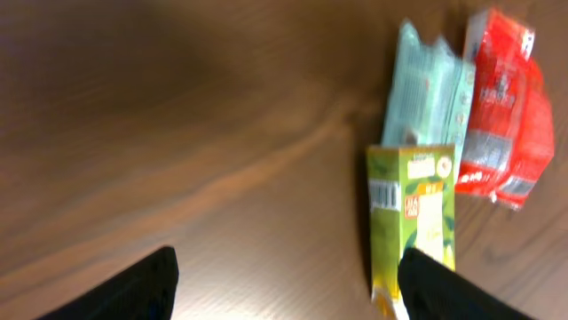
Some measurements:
Which sits in front relative to the camera, the surface at (539,57) or the surface at (37,203)?
Answer:
The surface at (37,203)
Which sits in front relative to the camera, the surface at (462,156) or the surface at (264,163)?
Answer:
The surface at (264,163)
how far between the surface at (340,194) and the surface at (264,163)
Answer:
7.0 cm
Depth to the surface at (340,194), please.
Answer:
23.9 cm
distance from the surface at (351,144) to the surface at (539,57)?
Answer:
31.0 cm
